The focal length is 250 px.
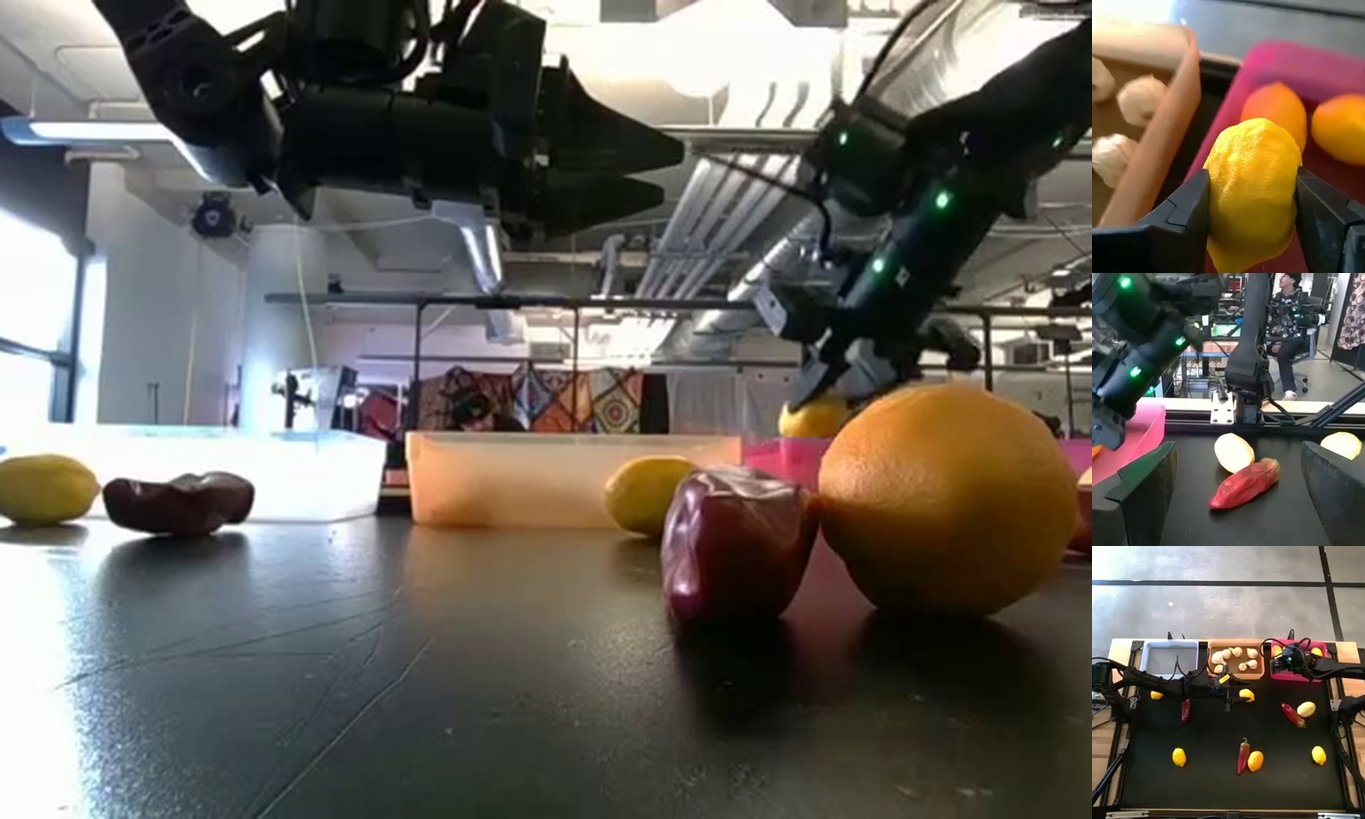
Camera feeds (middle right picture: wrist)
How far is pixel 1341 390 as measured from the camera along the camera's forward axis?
3039 millimetres

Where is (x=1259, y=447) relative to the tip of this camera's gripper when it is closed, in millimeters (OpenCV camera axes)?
(53, 53, 361)

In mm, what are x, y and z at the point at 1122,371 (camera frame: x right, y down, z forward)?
(-112, -40, 255)

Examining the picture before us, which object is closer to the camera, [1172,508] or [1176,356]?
[1176,356]

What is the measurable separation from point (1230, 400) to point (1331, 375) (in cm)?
329.9

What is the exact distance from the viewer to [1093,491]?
62 millimetres

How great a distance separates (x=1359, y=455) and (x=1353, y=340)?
11.976ft

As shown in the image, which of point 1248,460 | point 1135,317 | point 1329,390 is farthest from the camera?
point 1329,390

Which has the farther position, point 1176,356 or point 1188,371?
point 1188,371

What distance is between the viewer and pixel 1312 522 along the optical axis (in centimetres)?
31.9

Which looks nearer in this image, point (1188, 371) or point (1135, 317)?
point (1135, 317)

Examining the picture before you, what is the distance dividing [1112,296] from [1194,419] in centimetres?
37.9

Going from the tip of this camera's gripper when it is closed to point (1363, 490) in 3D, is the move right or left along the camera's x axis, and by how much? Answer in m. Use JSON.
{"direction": "right", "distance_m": 0.031}

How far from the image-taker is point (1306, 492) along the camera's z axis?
0.368 meters

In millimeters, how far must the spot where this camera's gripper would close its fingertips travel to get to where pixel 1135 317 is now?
182

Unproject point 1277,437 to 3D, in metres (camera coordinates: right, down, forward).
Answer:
(0.099, 0.058, 0.506)

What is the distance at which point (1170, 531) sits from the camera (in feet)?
0.986

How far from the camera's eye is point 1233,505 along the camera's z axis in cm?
33.3

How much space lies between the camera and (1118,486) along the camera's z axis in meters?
0.065

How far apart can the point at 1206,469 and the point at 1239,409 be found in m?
0.154

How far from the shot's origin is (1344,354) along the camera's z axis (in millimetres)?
3779

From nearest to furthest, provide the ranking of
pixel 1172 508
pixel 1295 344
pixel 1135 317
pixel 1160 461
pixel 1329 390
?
pixel 1160 461
pixel 1135 317
pixel 1172 508
pixel 1295 344
pixel 1329 390

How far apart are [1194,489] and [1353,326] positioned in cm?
389.2

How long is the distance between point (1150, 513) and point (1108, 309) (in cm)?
19.4

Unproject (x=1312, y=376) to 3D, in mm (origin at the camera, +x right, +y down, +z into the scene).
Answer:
(1172, -462, 3489)

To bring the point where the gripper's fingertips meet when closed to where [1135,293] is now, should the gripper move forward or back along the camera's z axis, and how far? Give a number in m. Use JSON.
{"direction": "forward", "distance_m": 0.106}

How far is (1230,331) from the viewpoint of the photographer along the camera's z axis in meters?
1.649
